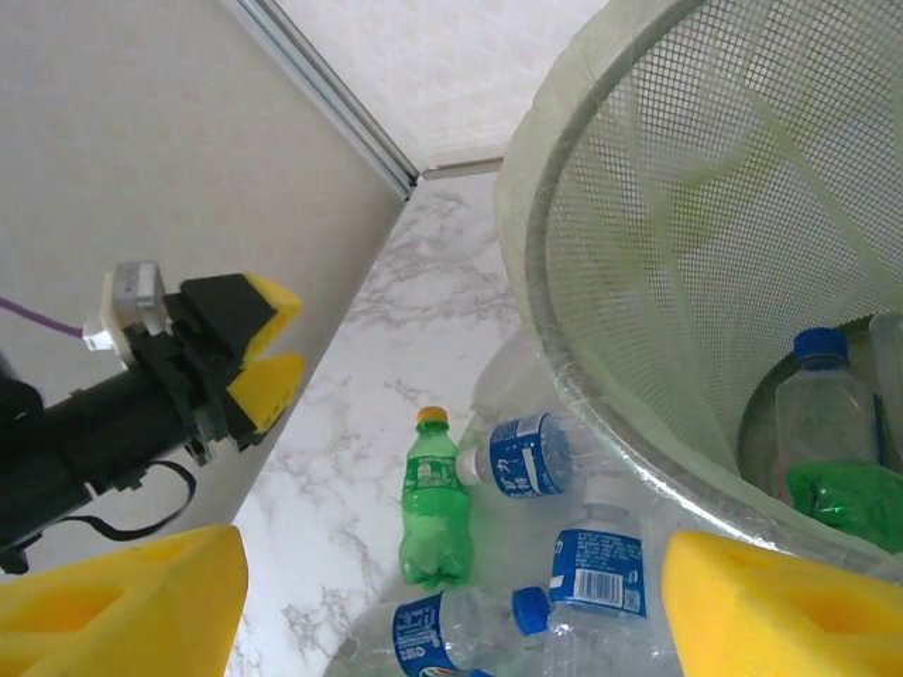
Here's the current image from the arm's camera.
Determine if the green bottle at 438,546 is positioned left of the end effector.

yes

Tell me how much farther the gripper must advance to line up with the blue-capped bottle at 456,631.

Looking down the gripper's axis, the fingertips are behind the blue-capped bottle at 456,631 by 205mm.

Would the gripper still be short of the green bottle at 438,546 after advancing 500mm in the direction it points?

no

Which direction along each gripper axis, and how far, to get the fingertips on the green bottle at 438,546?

The fingertips will meet the green bottle at 438,546 after a gripper-frame move of 14mm left, 267mm down and 271mm forward.

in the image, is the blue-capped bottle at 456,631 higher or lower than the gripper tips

The blue-capped bottle at 456,631 is lower in the image.

